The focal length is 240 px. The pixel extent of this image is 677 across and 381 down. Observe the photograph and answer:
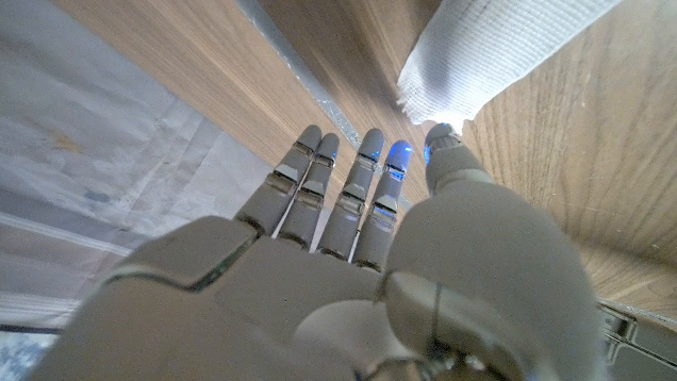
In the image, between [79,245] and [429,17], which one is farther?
[79,245]

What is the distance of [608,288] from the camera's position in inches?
12.00

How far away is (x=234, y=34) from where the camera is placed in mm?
181

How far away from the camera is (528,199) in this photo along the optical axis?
204mm

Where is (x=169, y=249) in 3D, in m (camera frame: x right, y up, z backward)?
(-0.044, -0.014, -0.063)

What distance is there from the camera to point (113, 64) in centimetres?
29.6

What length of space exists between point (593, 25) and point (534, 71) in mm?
24

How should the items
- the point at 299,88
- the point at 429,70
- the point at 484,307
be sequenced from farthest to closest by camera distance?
the point at 299,88 > the point at 429,70 > the point at 484,307

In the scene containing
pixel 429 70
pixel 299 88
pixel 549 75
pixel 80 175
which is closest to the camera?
pixel 549 75

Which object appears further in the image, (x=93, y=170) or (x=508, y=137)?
(x=93, y=170)

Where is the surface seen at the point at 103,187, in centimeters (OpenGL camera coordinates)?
(-28.5, 0.3, -29.4)

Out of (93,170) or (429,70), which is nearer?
(429,70)

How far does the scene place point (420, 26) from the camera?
0.118 meters

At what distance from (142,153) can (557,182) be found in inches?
17.62

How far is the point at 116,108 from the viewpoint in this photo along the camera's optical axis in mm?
300

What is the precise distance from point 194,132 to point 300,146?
1.007 ft

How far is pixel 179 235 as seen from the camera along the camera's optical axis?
0.067 m

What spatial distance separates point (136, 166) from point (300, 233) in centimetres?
32.6

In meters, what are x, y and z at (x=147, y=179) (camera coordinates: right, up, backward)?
(-0.257, 0.013, -0.325)

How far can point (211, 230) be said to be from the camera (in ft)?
0.235

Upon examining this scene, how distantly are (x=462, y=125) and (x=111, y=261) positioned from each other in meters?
0.415

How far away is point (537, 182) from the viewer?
0.180m

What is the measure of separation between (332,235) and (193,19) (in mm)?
191
